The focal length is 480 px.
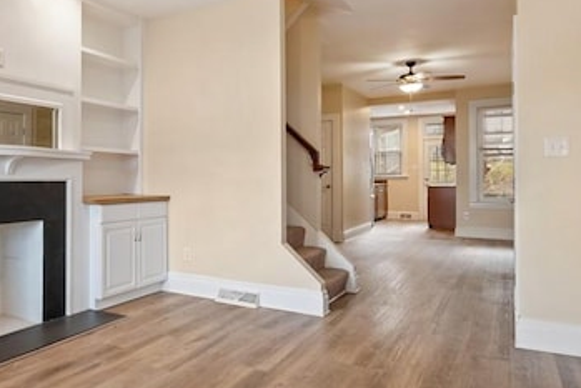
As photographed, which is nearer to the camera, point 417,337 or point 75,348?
point 75,348

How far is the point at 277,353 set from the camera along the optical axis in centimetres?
302

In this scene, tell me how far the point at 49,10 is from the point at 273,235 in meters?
2.53

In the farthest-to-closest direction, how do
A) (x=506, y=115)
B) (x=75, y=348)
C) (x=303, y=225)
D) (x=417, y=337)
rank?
(x=506, y=115) > (x=303, y=225) > (x=417, y=337) > (x=75, y=348)

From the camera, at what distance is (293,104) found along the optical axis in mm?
5265

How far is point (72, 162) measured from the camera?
3.46 metres

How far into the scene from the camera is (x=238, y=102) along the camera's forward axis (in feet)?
13.6

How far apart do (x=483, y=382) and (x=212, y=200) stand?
7.98 ft

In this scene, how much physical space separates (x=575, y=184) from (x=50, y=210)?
3.44 m

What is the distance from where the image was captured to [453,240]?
28.3ft

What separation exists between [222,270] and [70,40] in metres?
2.33

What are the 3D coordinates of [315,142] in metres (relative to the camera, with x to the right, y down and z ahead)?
(0.23, -0.55, 5.23)

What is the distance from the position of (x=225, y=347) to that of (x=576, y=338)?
2.11m

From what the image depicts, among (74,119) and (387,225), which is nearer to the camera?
(74,119)

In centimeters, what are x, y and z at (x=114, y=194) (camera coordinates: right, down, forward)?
(-172, 0, 442)

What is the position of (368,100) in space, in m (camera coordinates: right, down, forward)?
(1.47, -1.88, 10.07)

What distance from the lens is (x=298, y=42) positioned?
507 cm

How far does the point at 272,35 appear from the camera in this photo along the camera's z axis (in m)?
4.01

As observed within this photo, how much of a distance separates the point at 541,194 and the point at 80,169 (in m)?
3.18

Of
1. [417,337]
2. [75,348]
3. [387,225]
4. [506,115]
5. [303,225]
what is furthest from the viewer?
[387,225]

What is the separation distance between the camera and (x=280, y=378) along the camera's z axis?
2.65 m

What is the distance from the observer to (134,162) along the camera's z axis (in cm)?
457
